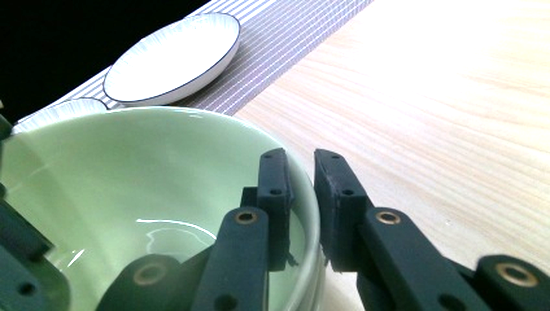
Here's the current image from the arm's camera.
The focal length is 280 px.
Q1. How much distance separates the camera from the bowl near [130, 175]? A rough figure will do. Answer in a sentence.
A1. From the look of it, the bowl near [130, 175] is 17 cm from the camera.

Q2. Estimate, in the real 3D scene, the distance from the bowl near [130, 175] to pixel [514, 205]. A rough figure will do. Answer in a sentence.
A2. A straight line from the bowl near [130, 175] to pixel [514, 205] would be 22 cm long.

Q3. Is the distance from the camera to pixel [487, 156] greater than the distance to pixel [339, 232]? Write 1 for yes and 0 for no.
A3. 1

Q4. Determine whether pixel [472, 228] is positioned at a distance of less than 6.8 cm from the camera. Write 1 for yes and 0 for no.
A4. 0

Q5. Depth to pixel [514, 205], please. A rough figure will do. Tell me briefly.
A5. Along the camera's viewing axis, pixel [514, 205] is 16 cm out.

